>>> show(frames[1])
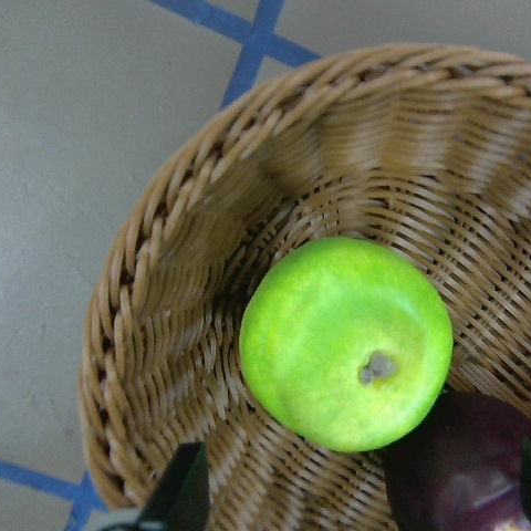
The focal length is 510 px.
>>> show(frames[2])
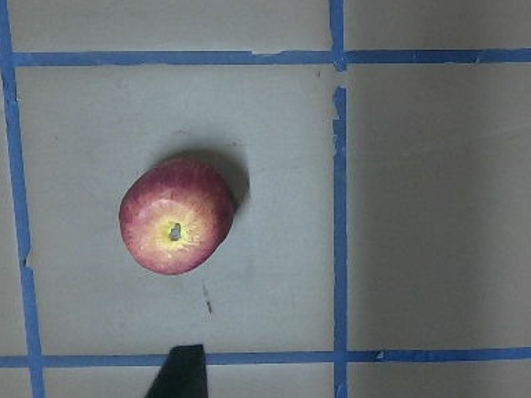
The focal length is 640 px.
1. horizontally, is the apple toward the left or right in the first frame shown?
Right
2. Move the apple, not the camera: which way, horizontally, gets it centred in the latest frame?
Right
